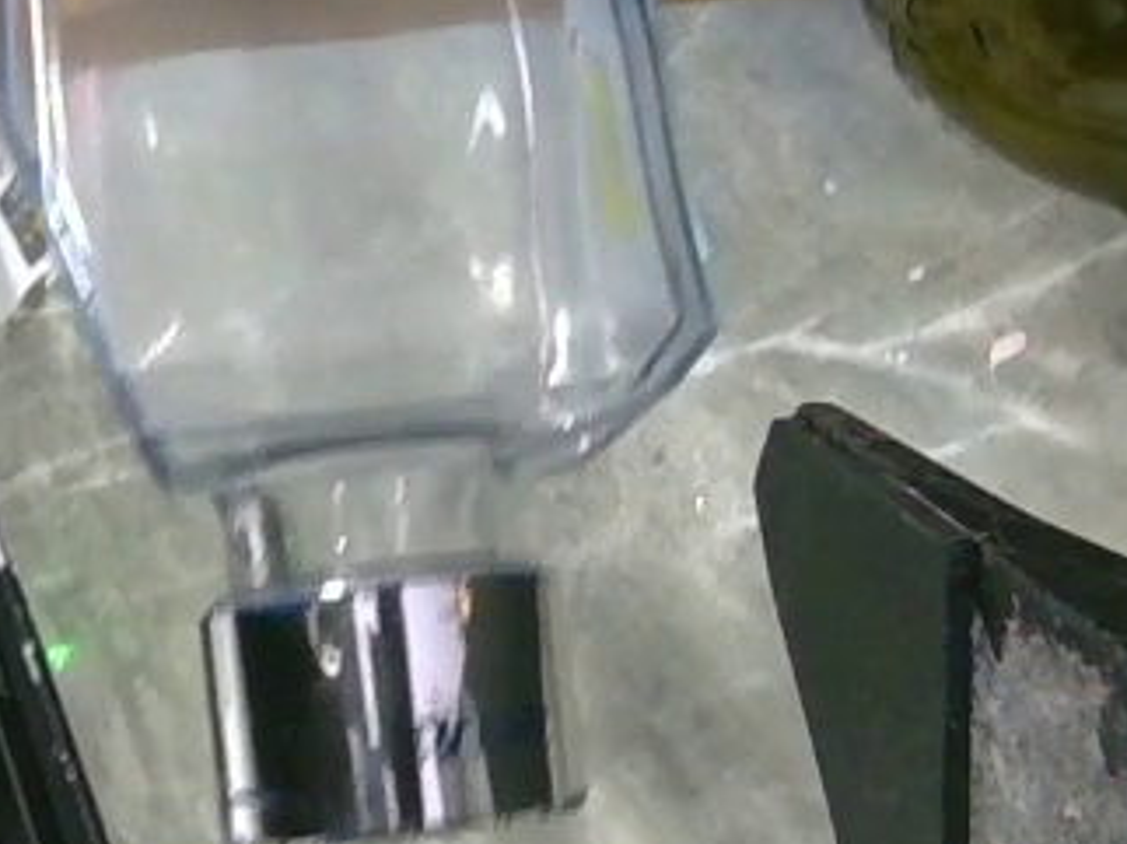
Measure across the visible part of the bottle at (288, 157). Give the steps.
True size ~ 5.5 cm
Opposite edges: (40, 202), (660, 90)
Apparent size = sqrt((660 - 40)**2 + (202 - 90)**2) = 630 px
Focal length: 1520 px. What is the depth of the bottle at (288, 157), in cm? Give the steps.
Depth = focal length * true size / apparent size = 1520 * 5.5 / 630 = 13.3 cm
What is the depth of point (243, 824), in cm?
13.1
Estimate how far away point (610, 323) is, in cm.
12.8
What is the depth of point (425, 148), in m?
0.132
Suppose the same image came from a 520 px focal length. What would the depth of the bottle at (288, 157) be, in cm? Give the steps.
Depth = focal length * true size / apparent size = 520 * 5.5 / 630 = 4.5 cm
